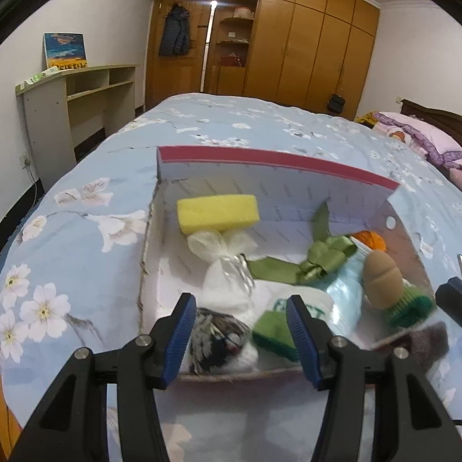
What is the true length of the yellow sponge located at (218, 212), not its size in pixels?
About 6.9 cm
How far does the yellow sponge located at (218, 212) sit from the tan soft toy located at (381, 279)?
About 15.6 cm
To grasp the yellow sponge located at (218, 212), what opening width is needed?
About 3.2 cm
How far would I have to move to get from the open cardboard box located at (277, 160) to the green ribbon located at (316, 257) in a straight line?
About 9.7 cm
